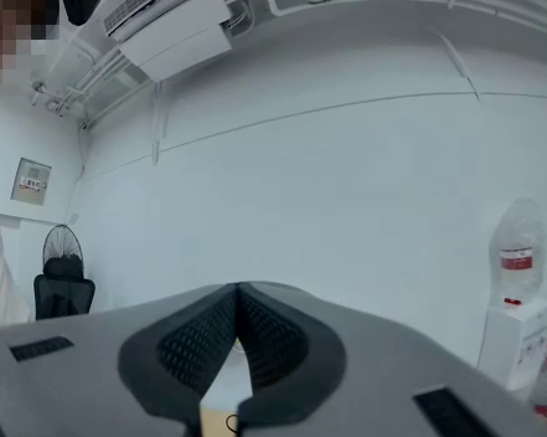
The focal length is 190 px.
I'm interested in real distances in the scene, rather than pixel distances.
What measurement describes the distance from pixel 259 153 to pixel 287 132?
8.91 inches

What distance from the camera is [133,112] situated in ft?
5.474

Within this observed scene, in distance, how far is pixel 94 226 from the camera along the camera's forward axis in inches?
63.36

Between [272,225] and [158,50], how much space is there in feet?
5.500

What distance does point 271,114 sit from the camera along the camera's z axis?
3.889 ft

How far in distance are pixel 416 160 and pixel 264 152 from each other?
91.2 cm

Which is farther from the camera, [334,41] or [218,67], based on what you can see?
[218,67]

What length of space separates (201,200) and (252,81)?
104.3 cm

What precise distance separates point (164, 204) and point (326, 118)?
1.354 metres

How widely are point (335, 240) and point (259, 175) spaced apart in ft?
1.929

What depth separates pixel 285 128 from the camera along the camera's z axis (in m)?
1.147

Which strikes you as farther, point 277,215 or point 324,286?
point 277,215

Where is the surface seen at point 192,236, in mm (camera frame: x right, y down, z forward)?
(-558, 136, 1234)

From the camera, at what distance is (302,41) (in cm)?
119.2

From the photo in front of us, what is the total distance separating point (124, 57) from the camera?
3.641 ft

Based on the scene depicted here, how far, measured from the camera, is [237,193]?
1.183 meters

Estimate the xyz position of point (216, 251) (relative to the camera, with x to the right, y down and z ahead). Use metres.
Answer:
(-0.365, 0.220, 1.179)

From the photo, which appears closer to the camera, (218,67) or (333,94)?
(333,94)

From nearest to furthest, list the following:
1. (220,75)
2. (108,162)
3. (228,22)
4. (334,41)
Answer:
(228,22) < (334,41) < (220,75) < (108,162)

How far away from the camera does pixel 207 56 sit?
115.2cm

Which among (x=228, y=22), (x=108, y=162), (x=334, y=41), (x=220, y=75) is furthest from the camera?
(x=108, y=162)

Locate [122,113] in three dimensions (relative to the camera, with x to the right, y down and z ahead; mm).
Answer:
(-1992, -1373, 1753)

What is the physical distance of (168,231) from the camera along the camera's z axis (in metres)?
1.298
